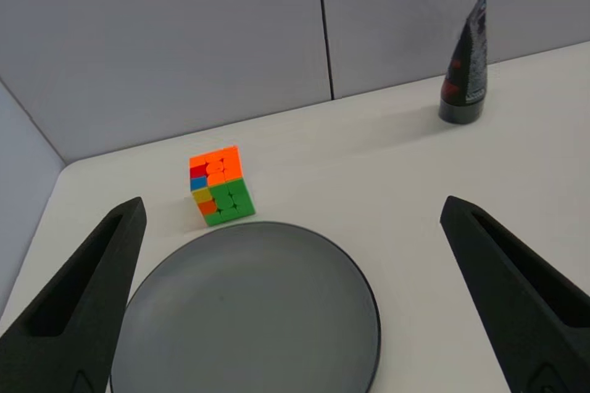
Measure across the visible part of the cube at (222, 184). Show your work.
True size: about 5.4 cm
Edges: (192, 194), (243, 179)
Size in the image = sqrt((243 - 192)^2 + (194 - 179)^2) = 53 px
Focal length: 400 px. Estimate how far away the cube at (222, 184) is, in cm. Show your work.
Distance = focal length * true size / size in the image = 400 * 5.4 / 53 = 40.8 cm
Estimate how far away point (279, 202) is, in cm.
44.3
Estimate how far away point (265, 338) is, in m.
0.333
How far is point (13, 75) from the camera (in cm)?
49.0
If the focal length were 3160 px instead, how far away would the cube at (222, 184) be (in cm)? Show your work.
Distance = focal length * true size / size in the image = 3160 * 5.4 / 53 = 322.0 cm
